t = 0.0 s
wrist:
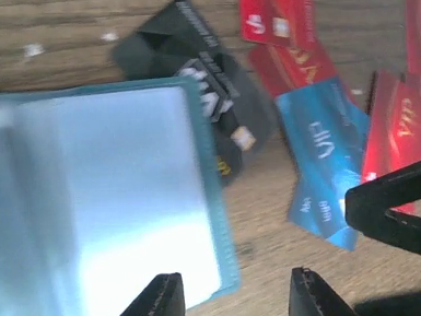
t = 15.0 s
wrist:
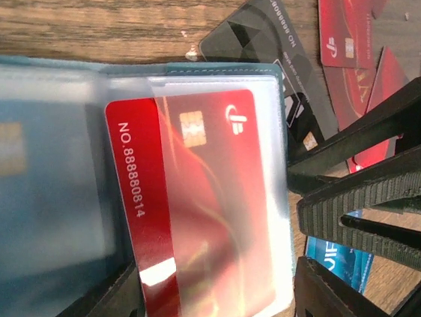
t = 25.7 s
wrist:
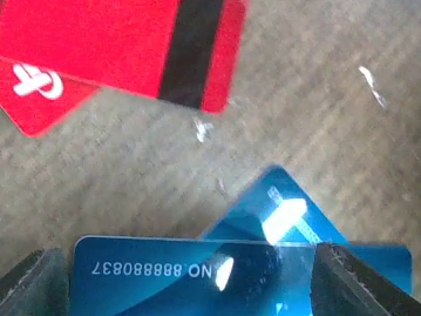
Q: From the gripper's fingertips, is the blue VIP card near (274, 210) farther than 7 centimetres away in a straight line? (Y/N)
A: N.
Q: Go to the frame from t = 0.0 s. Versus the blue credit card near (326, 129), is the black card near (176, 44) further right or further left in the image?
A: Left.
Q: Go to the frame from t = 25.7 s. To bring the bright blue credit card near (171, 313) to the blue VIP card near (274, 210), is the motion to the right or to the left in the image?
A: Right.
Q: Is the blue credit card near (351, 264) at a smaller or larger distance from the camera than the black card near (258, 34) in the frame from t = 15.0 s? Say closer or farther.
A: Farther.
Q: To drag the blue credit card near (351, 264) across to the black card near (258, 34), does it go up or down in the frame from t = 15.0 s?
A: Up.
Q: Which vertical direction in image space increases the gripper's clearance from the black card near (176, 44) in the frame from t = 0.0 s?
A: Down.
